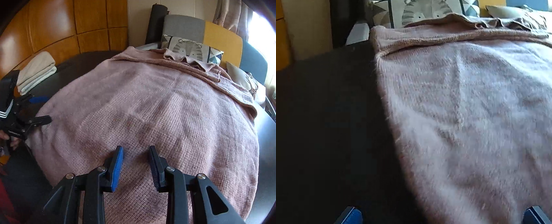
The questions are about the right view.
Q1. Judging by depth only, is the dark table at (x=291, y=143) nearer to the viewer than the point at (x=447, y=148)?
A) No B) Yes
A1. A

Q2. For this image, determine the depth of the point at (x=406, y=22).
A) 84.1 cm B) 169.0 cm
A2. A

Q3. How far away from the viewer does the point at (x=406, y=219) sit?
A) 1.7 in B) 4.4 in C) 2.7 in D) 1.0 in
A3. B

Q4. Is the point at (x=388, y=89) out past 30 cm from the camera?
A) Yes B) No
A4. B

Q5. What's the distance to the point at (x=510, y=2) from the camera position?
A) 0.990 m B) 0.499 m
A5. A

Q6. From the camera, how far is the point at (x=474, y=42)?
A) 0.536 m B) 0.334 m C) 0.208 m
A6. B

